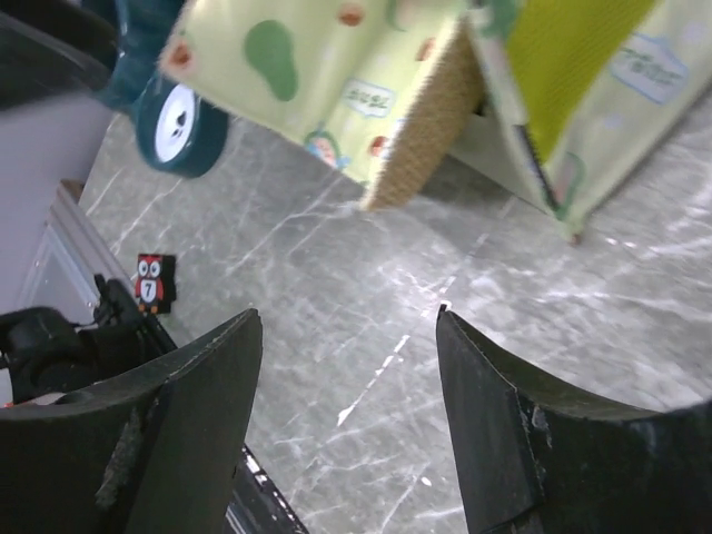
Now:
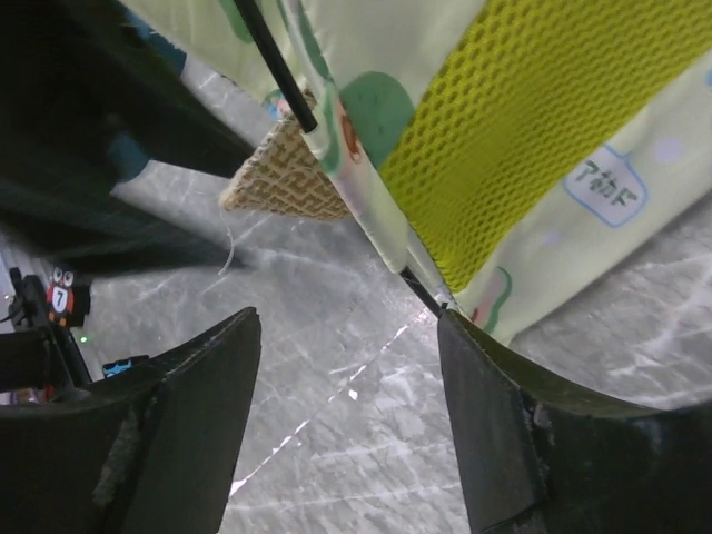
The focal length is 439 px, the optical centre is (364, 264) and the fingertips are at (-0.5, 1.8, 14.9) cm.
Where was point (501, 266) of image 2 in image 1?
[570, 151]
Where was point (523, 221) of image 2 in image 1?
[582, 108]
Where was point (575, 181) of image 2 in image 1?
[620, 67]
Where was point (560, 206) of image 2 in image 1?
[612, 91]
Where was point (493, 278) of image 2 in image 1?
[565, 163]
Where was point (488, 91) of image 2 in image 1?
out of view
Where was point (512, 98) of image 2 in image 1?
out of view
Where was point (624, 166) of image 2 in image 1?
[661, 50]
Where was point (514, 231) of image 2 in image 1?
[577, 118]
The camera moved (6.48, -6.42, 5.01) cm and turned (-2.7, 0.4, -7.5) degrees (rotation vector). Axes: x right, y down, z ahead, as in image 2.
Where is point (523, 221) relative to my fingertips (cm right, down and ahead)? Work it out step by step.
Same point in image 1: (582, 108)
Lens distortion: small
Without the rotation = (582, 108) rotated by (2.7, -0.4, 7.5) degrees = (602, 115)
Parallax in y = 115 - 221 = -106 px
Pixels from centre = 115 - 264 = -149 px
Depth = (focal length * move down - pixels from centre * move ahead) / parallax = (439 * (-6.42) - (-149) * 5.01) / (-106) = (-2818.38 - (-746.49)) / (-106) = -2071.89 / (-106) = 19.5 cm
Right of the camera = (x - centre x) * depth / focal length = (523 - 364) * 19.5 / 439 = 7.1 cm
Down from the camera = (y - centre y) * depth / focal length = (221 - 264) * 19.5 / 439 = -1.9 cm
Offset = (right, down, depth) - fingertips = (7.1, -1.9, 19.5) - (-0.5, 1.8, 14.9) = (7.6, -3.7, 4.6) cm
Between the fingers? no
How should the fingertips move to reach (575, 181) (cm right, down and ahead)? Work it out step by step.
Same point in image 1: (620, 67)
Lens distortion: small
Without the rotation = (620, 67) rotated by (2.7, -0.4, 7.5) degrees = (646, 78)
Parallax in y = 78 - 181 = -103 px
Pixels from centre = 78 - 264 = -186 px
Depth = (focal length * move down - pixels from centre * move ahead) / parallax = (439 * (-6.42) - (-186) * 5.01) / (-103) = (-2818.38 - (-931.86)) / (-103) = -1886.52 / (-103) = 18.3 cm
Right of the camera = (x - centre x) * depth / focal length = (575 - 364) * 18.3 / 439 = 8.8 cm
Down from the camera = (y - centre y) * depth / focal length = (181 - 264) * 18.3 / 439 = -3.5 cm
Offset = (right, down, depth) - fingertips = (8.8, -3.5, 18.3) - (-0.5, 1.8, 14.9) = (9.3, -5.3, 3.4) cm
Between the fingers? no
